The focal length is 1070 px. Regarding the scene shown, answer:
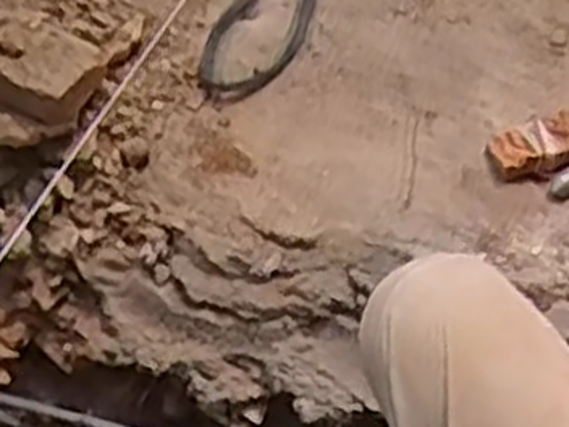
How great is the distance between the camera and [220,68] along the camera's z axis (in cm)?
128.3

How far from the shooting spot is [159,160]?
1.214 m

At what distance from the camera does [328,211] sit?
1156mm

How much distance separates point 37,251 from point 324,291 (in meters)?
0.323

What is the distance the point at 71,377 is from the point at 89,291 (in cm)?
11.7

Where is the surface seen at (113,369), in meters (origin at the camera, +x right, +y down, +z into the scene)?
(-0.189, 0.176, 1.223)

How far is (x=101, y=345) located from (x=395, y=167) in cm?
38.5

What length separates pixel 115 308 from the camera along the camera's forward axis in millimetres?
1212

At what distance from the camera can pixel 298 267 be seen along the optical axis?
1.146m

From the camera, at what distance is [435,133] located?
1.228m

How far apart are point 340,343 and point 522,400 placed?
1.864ft

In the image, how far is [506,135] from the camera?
1.206 m

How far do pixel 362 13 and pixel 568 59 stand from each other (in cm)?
26.7

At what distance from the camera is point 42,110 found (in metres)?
1.144

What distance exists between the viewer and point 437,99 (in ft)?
4.119

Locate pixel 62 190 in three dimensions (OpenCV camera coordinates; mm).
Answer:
(-239, -24, 1206)

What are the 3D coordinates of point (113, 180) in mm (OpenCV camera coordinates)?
(-184, -35, 1204)

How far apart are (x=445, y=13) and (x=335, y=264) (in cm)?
43.4
